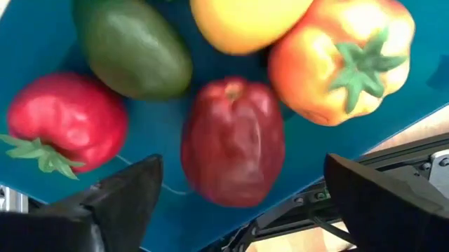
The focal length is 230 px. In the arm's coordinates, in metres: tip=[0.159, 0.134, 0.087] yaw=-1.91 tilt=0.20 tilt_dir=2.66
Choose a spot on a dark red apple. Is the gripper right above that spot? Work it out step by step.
Dark red apple: at (233, 143)
Going straight down, the gripper lands at: (242, 132)
Gap right in the picture ≈ -0.004 m
Gap up in the picture ≈ -0.007 m
Picture right, in the arm's axes = (cos(yaw), sin(yaw)) = (cos(-1.91), sin(-1.91)) = (-0.333, -0.943)
Picture up, in the arm's axes = (-sin(yaw), cos(yaw)) = (0.943, -0.333)
Move = gap right · picture right + gap up · picture up = -0.004 · (-0.333, -0.943) + (-0.007) · (0.943, -0.333) = (-0.005, 0.006) m
New position = tip + move = (0.159, 0.134) + (-0.005, 0.006) = (0.154, 0.140) m
Distance to move = √((-0.005)² + 0.006²) = 0.008 m
Lined up (within 0.02 m)? 0.008 < 0.02, so yes
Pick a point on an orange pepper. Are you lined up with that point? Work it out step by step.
Orange pepper: at (344, 59)
Going straight down, the gripper lands at: (242, 132)
Gap right in the picture ≈ 0.052 m
Gap up in the picture ≈ 0.041 m
Picture right, in the arm's axes = (cos(yaw), sin(yaw)) = (cos(-1.91), sin(-1.91)) = (-0.333, -0.943)
Picture up, in the arm's axes = (-sin(yaw), cos(yaw)) = (0.943, -0.333)
Move = gap right · picture right + gap up · picture up = 0.052 · (-0.333, -0.943) + 0.041 · (0.943, -0.333) = (0.021, -0.063) m
New position = tip + move = (0.159, 0.134) + (0.021, -0.063) = (0.180, 0.071) m
Distance to move = √(0.021² + (-0.063)²) = 0.066 m
Lined up (within 0.02 m)? 0.066 ≥ 0.02, so no
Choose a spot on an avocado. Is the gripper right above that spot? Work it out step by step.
Avocado: at (133, 45)
Going straight down, the gripper lands at: (242, 132)
Gap right in the picture ≈ -0.059 m
Gap up in the picture ≈ 0.046 m
Picture right, in the arm's axes = (cos(yaw), sin(yaw)) = (cos(-1.91), sin(-1.91)) = (-0.333, -0.943)
Picture up, in the arm's axes = (-sin(yaw), cos(yaw)) = (0.943, -0.333)
Move = gap right · picture right + gap up · picture up = -0.059 · (-0.333, -0.943) + 0.046 · (0.943, -0.333) = (0.063, 0.040) m
New position = tip + move = (0.159, 0.134) + (0.063, 0.040) = (0.222, 0.174) m
Distance to move = √(0.063² + 0.040²) = 0.075 m
Lined up (within 0.02 m)? 0.075 ≥ 0.02, so no
